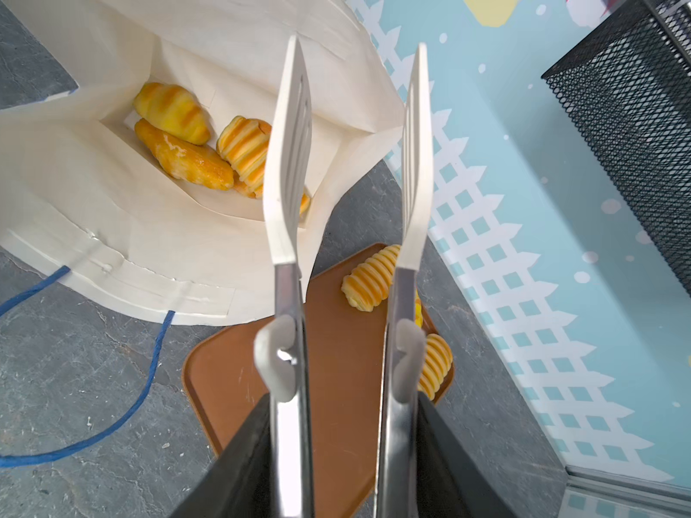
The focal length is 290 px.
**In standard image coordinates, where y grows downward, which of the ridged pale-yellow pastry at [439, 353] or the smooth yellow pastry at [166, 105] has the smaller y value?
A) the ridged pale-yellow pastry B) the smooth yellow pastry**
B

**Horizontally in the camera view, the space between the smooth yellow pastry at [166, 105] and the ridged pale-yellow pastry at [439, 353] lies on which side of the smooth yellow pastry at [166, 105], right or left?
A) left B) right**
B

